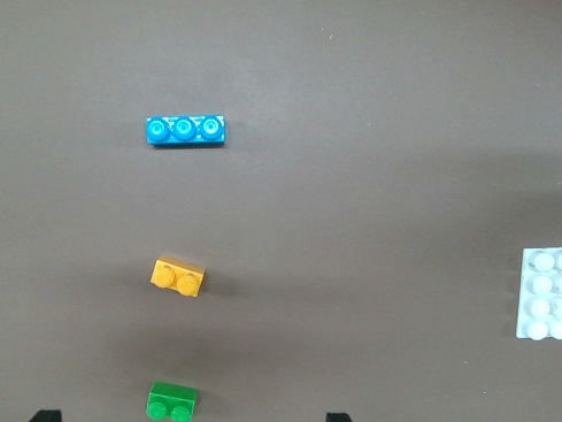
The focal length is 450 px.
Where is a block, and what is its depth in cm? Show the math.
Position in the image: (554, 285)
Edges: (552, 247), (552, 337)
Span in the image = 337 − 247 = 90 px
True span ≈ 12.8 cm
Distance from the camera = focal length × true span ÷ span in the image = 450 × 12.8 ÷ 90 = 64.0 cm
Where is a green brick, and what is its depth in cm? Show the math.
Position in the image: (170, 400)
Edges: (148, 398), (193, 408)
Span in the image = √((193 − 148)² + (408 − 398)²) = 46 px
True span ≈ 6.1 cm
Distance from the camera = focal length × true span ÷ span in the image = 450 × 6.1 ÷ 46 = 59.7 cm
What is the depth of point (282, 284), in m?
0.61
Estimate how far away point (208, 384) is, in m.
0.63
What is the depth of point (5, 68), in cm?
55.9
